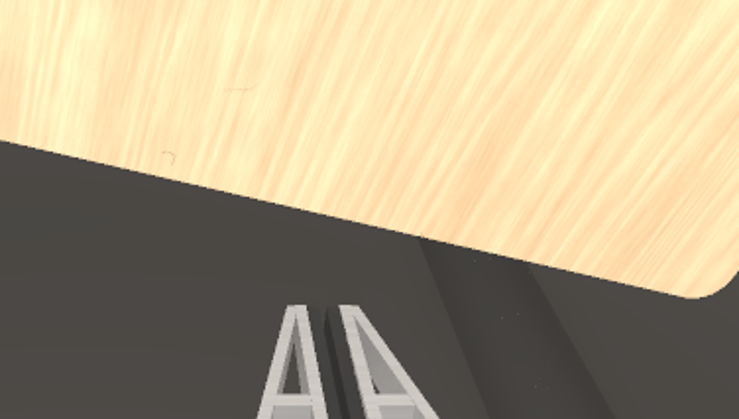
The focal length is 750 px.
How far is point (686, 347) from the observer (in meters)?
0.617

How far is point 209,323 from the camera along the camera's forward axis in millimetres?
497

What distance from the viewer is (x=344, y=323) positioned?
0.127m

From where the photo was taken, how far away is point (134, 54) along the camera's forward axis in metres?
0.264

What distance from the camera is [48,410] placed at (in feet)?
1.329

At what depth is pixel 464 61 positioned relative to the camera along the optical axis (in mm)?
294

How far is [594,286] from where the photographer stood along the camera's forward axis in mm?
653
